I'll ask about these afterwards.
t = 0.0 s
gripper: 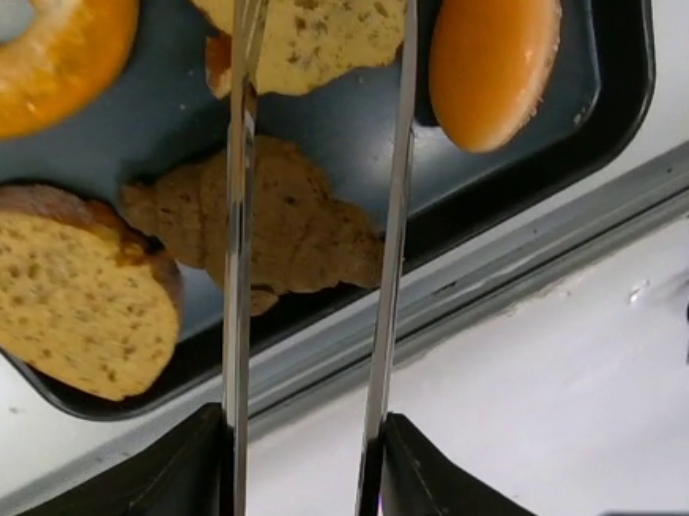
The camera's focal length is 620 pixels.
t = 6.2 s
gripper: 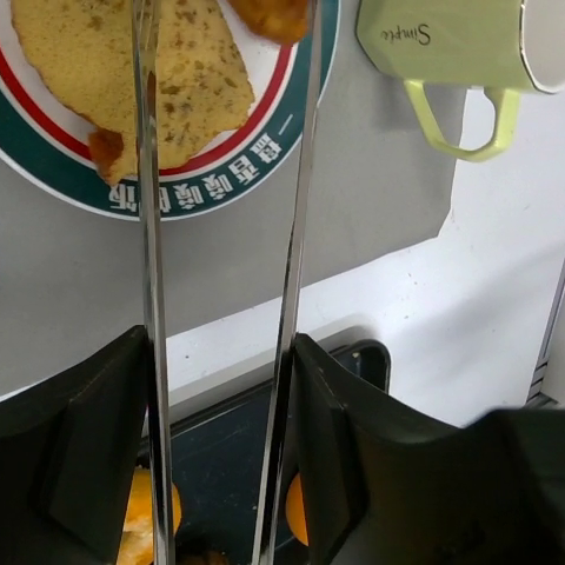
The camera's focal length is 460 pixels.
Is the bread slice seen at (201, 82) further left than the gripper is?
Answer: yes
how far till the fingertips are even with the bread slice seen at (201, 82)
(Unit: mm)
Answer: about 126 mm
